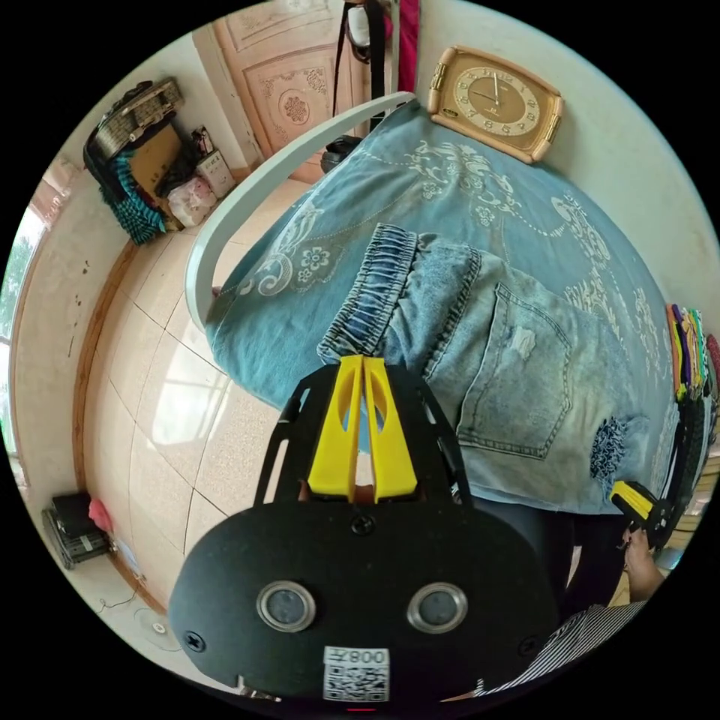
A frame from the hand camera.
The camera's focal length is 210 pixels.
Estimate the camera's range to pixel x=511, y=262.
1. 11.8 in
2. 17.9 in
1
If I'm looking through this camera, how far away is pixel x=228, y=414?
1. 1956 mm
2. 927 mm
2
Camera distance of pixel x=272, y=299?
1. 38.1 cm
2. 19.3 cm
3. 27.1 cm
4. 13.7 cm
3
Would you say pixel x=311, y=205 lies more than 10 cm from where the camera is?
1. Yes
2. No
1
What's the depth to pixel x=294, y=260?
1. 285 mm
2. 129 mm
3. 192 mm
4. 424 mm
1
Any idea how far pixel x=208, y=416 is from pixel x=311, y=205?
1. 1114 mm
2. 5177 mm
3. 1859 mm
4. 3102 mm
1
